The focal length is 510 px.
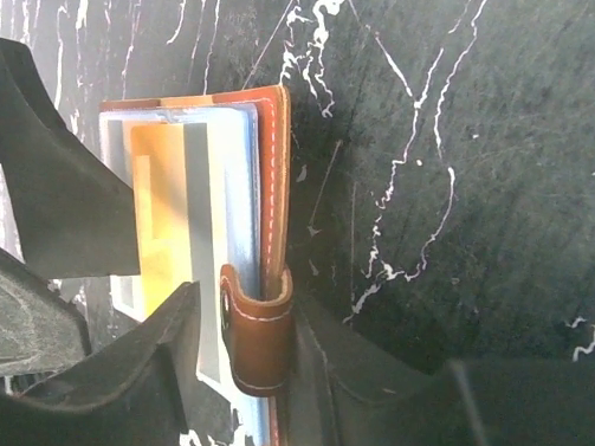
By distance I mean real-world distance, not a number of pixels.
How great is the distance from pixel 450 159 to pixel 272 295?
0.054m

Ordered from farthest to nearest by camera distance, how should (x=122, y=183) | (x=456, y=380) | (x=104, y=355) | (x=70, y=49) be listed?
(x=70, y=49) > (x=122, y=183) > (x=104, y=355) > (x=456, y=380)

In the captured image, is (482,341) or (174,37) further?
(174,37)

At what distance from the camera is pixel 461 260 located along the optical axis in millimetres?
111

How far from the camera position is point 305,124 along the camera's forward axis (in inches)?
5.61

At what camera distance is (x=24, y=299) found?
11.0 cm

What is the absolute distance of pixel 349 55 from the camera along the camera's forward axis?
128 millimetres

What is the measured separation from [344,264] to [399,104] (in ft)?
0.142

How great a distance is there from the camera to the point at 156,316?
0.108 metres

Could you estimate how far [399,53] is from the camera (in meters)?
0.117

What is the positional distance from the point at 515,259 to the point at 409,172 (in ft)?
0.097

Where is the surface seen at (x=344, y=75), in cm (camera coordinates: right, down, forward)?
(1.1, -3.7, 12.9)

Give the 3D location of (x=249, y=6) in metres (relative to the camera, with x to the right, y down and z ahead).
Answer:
(-0.015, -0.066, 0.156)

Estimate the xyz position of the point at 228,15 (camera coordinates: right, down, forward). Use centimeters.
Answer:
(-2.2, -6.7, 16.5)

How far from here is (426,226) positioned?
116 mm

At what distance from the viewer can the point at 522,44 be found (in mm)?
97

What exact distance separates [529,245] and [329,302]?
5.8 centimetres

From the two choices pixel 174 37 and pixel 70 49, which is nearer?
pixel 174 37

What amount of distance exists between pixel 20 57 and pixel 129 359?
0.171m

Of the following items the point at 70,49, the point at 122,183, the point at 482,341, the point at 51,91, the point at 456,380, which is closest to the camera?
the point at 456,380

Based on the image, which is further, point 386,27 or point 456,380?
point 386,27

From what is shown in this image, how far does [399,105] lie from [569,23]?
0.120 ft

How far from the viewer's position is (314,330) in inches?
3.96
